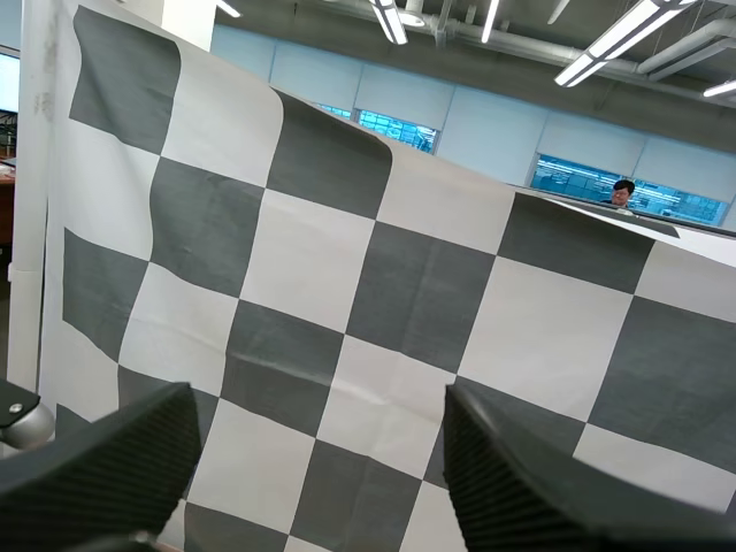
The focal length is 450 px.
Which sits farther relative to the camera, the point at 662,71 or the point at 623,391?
the point at 662,71

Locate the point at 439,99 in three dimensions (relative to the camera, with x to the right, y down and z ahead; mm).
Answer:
(868, -2278, 5579)

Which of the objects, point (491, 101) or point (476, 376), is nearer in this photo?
point (476, 376)

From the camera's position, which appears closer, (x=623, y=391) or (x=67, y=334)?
(x=623, y=391)

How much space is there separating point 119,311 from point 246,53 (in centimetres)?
631.1

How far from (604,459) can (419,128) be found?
5.637 meters

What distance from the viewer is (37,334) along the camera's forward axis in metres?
0.727

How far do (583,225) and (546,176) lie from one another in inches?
221.26

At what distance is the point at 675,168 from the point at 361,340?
608.2cm

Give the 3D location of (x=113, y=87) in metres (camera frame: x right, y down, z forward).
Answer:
(-0.357, -0.267, 0.611)

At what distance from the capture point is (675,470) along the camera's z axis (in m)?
0.490

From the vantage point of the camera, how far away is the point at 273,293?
0.612 metres

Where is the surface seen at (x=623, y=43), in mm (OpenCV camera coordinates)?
(1854, -1742, 3230)

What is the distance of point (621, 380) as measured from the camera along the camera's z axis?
0.499m

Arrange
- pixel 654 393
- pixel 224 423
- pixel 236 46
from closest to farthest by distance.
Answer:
pixel 654 393 → pixel 224 423 → pixel 236 46

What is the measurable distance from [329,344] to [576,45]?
531.9 centimetres

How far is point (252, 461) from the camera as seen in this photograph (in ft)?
2.108

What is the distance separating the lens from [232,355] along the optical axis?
63.3 centimetres

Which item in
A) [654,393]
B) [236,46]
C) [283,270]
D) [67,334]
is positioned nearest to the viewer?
[654,393]

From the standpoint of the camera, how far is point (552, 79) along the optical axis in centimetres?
516.8

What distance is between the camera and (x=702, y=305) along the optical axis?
0.473 m

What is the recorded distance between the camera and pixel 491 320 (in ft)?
1.783

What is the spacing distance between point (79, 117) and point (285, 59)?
5.963m
